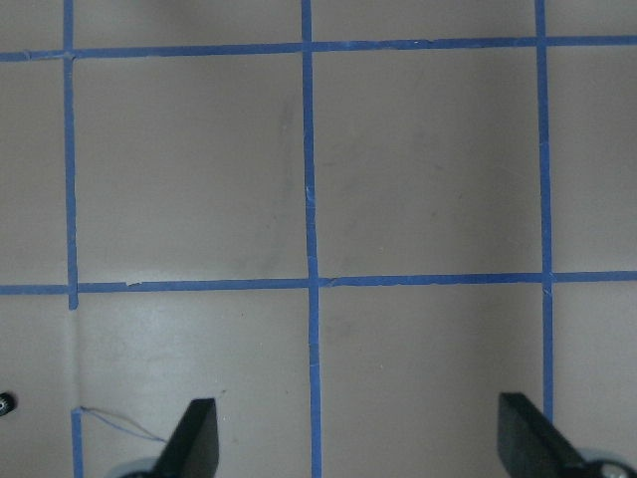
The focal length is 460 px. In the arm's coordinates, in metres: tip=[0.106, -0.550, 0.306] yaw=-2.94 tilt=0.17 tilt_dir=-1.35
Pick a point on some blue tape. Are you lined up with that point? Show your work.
Blue tape: at (76, 415)
Where the gripper would land: (335, 313)
Gap right in the image: about -0.268 m
Gap up in the image: about -0.100 m
Image right, in the arm's axes = (cos(yaw), sin(yaw)) = (cos(-2.94), sin(-2.94)) = (-0.980, -0.200)
Image up, in the arm's axes = (-sin(yaw), cos(yaw)) = (0.200, -0.980)
Move = gap right * image right + gap up * image up = -0.268 * (-0.980, -0.200) + (-0.100) * (0.200, -0.980) = (0.243, 0.152) m
Goal = tip + move = (0.106, -0.550) + (0.243, 0.152) = (0.349, -0.398) m
Length of the move = sqrt(0.243^2 + 0.152^2) = 0.287 m
Lined up (within 0.02 m)? 0.287 >= 0.02, so no
